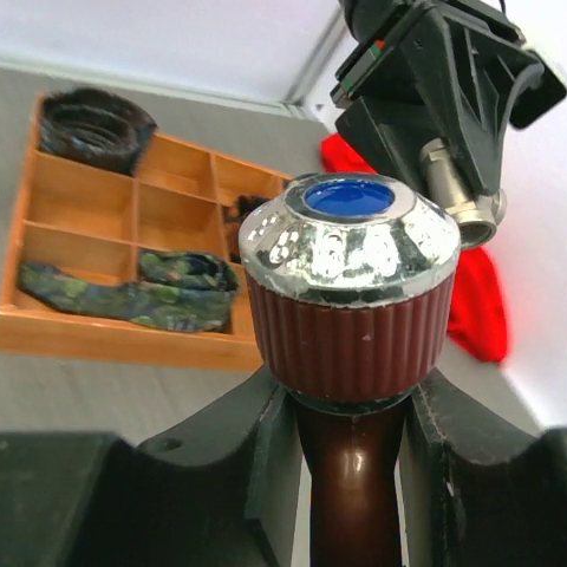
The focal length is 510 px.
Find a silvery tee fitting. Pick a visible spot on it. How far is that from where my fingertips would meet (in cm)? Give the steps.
Where the fingertips would meet: pixel (348, 351), depth ≈ 14.9 cm
Silvery tee fitting: pixel (477, 213), depth ≈ 21.0 cm
Forward = object depth - fingertip depth = 21.0 - 14.9 = 6.1 cm
Right of the fingertips ≈ 5.2 cm
Down from the fingertips ≈ -4.9 cm
Straight-line distance = sqrt(forward^2 + right^2 + down^2) = sqrt(6.1^2 + 5.2^2 + (-4.9)^2) = 9.4 cm
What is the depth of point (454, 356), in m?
0.690
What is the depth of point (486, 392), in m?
0.675
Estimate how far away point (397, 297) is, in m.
0.081
